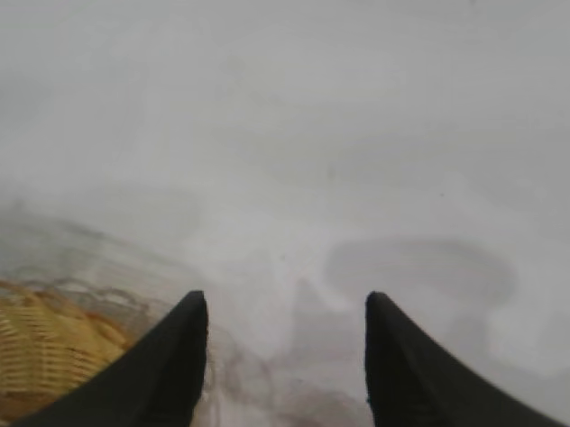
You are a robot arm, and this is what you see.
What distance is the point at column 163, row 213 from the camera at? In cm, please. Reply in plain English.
Looking through the camera, the point at column 163, row 213 is about 26.4cm away.
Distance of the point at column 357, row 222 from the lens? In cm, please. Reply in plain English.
The point at column 357, row 222 lies at roughly 23.2cm from the camera.
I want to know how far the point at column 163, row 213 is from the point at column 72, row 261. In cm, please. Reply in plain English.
The direct distance between the point at column 163, row 213 and the point at column 72, row 261 works out to 6.2cm.
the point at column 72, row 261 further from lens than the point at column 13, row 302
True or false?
True.
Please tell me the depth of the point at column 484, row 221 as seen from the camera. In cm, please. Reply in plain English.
The point at column 484, row 221 has a depth from the camera of 21.6cm.
